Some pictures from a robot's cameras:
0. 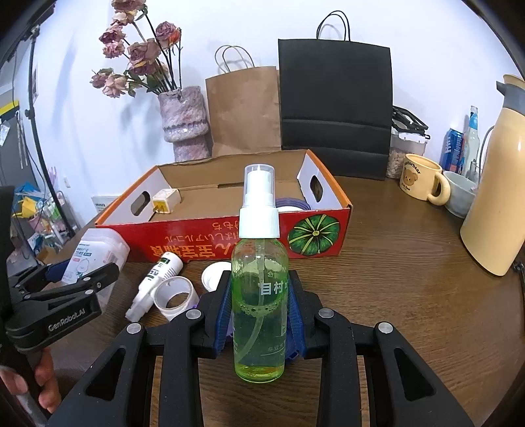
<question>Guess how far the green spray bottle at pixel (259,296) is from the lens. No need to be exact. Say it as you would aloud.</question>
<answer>Nine centimetres</answer>
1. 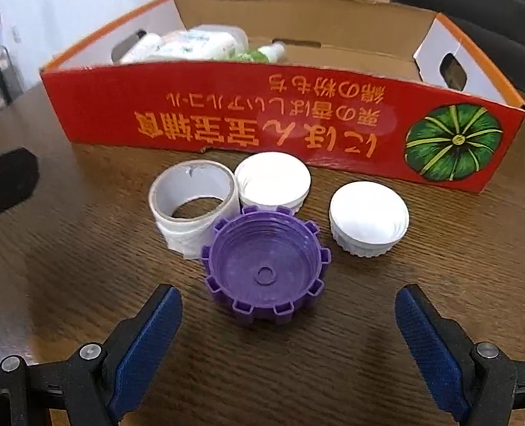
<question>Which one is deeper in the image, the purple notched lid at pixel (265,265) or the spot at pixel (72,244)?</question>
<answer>The spot at pixel (72,244)</answer>
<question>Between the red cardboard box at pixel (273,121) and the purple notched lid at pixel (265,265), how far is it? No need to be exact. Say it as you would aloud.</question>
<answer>Eight centimetres</answer>
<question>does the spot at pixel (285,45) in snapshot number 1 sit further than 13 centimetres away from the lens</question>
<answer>Yep</answer>
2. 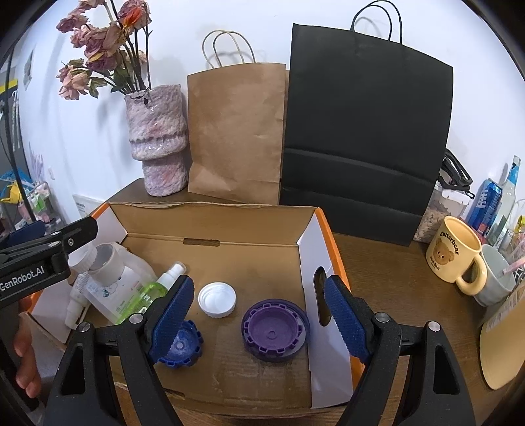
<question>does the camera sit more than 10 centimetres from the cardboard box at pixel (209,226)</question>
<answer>Yep</answer>
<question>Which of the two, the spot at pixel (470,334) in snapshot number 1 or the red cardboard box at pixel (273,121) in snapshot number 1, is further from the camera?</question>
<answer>The red cardboard box at pixel (273,121) in snapshot number 1</answer>
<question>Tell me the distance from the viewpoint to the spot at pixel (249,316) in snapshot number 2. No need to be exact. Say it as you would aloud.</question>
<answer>Eighteen centimetres</answer>
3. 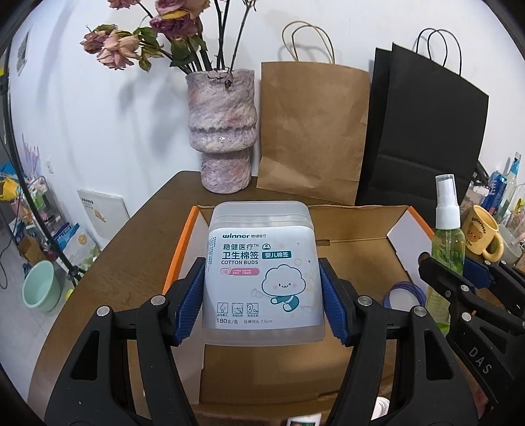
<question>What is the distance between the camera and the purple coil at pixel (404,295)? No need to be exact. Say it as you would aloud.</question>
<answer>Twenty centimetres</answer>
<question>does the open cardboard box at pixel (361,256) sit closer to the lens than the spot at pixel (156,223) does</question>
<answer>Yep</answer>
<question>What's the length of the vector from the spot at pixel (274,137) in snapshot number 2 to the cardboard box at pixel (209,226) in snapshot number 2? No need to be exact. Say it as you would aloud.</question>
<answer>Eighteen centimetres</answer>
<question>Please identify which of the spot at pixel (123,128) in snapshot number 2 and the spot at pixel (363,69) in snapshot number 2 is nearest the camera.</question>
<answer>The spot at pixel (363,69) in snapshot number 2</answer>
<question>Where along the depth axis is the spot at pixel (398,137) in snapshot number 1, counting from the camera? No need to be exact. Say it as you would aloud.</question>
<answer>Sixteen centimetres</answer>
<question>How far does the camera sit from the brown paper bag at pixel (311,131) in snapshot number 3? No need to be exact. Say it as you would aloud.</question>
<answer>Thirty-four centimetres</answer>
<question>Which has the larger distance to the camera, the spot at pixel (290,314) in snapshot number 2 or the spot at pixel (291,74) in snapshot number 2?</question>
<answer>The spot at pixel (291,74) in snapshot number 2</answer>
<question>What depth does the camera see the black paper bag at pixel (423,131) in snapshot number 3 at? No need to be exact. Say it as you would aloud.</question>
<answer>Twenty-four centimetres</answer>
